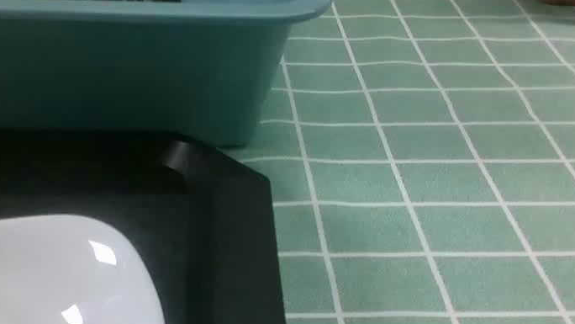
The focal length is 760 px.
the spot at 73,253 or the spot at 52,144 in front = The spot at 73,253
the spot at 514,35 or the spot at 317,152 in front = The spot at 317,152
the spot at 251,108 or the spot at 238,175 in front = The spot at 238,175
the spot at 534,258 distance to camera = 35.8 cm
direct distance the spot at 534,258–the spot at 52,144 = 24.1 cm
